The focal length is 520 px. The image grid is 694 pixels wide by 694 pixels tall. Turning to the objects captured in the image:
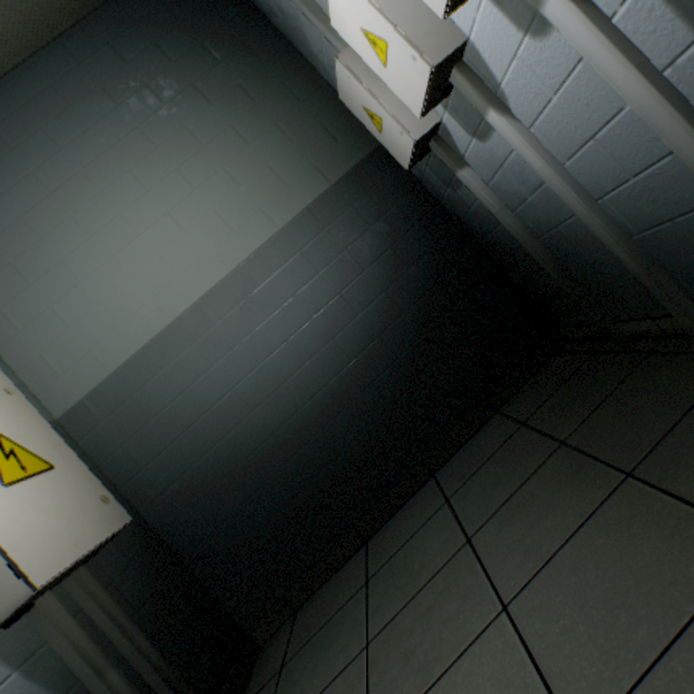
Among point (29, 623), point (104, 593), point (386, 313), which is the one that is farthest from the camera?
point (386, 313)

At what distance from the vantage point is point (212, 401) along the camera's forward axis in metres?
3.00

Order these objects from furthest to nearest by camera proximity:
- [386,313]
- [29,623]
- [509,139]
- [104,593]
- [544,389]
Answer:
[386,313], [544,389], [104,593], [29,623], [509,139]

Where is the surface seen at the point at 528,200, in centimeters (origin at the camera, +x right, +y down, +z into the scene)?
(76, -61, 201)

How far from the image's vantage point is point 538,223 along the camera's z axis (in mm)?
2097

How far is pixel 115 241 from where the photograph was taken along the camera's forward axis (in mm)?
3021

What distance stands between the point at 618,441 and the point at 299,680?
1.55 m

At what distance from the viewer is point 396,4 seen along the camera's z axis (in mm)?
1517

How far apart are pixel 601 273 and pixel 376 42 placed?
124cm

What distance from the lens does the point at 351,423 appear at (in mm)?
2967

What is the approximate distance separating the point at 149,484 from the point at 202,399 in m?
0.51

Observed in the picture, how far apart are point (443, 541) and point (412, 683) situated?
2.09 ft

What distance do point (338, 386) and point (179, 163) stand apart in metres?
1.57

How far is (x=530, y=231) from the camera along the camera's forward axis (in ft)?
7.30

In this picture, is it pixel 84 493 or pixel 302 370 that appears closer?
pixel 84 493

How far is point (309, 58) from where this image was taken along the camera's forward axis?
2.94m

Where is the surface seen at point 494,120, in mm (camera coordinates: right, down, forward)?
(515, -792, 1673)

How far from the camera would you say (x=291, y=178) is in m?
2.98

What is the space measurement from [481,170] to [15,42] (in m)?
2.65

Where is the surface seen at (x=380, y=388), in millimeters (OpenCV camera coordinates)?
(201, 219, 2961)

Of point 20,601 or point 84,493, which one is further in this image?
point 84,493

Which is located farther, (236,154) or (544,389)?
(236,154)

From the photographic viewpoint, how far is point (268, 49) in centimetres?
299
